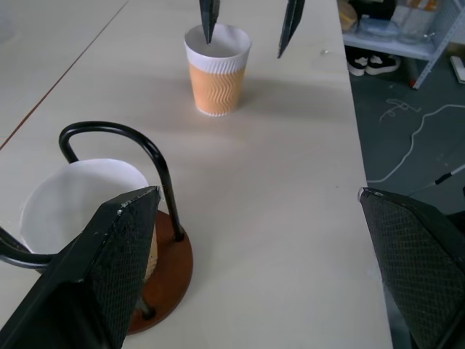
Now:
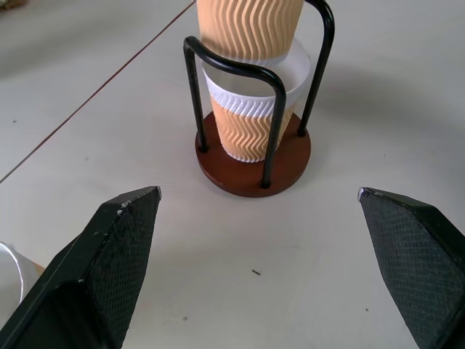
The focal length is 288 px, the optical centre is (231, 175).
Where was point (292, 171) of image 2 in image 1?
[177, 286]
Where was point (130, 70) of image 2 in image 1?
out of view
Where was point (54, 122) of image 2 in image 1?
out of view
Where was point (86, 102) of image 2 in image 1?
out of view
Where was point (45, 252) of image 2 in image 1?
out of view
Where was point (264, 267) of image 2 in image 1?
out of view
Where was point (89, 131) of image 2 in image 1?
out of view
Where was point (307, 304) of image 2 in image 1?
out of view
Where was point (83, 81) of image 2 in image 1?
out of view
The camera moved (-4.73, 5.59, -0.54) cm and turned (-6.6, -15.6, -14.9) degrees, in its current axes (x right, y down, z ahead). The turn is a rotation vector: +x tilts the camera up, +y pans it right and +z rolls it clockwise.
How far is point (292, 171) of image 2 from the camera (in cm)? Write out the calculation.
Match in image 1: (177, 286)
Lens distortion: small
Without the rotation = (177, 286) rotated by (6.6, 15.6, 14.9) degrees = (235, 241)
Parallax in y = 241 − 171 = 70 px
Pixels from centre = 241 − 175 = 66 px
Depth = (focal length × move down − pixels from centre × move ahead) ÷ parallax = (288 × 5.59 − 66 × (-0.54)) ÷ 70 = (1609.92 − (-35.64)) ÷ 70 = 1645.56 ÷ 70 = 23.5 cm
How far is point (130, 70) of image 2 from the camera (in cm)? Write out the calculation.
Match in image 1: out of view, so can't triangulate
Depth ≈ 30.6 cm
